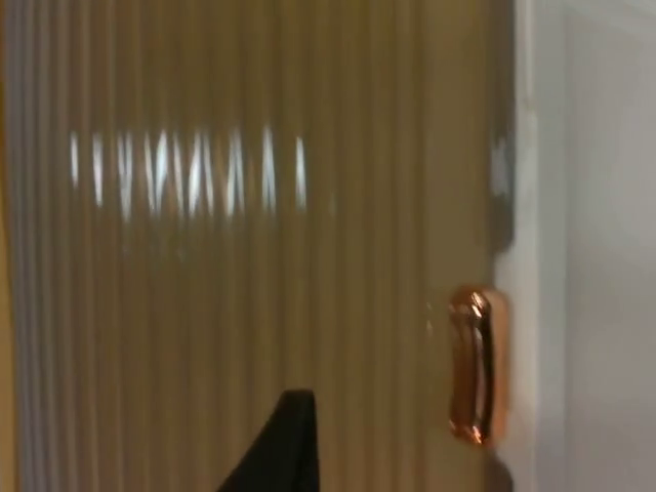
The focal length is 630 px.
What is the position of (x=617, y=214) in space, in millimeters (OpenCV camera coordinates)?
(102, -15, 226)

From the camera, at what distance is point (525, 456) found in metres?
0.198

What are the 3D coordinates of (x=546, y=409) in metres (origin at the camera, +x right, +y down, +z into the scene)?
(0.074, 0.052, 0.217)

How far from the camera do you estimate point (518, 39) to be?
0.607 ft

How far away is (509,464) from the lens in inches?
7.75

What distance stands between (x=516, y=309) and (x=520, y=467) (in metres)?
0.051

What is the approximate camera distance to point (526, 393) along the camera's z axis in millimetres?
192

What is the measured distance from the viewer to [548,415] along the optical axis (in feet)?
0.716

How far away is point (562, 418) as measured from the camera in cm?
22.6

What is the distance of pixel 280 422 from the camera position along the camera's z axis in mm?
130

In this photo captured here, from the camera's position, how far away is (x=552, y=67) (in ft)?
0.642

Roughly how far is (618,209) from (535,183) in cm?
6.0

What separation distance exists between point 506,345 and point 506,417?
0.074 ft

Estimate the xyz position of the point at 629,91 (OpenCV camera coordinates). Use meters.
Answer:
(0.108, -0.060, 0.229)

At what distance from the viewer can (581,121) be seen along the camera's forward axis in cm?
20.9

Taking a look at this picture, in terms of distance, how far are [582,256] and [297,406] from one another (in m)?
0.129

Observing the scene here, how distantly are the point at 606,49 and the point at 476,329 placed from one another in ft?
0.365
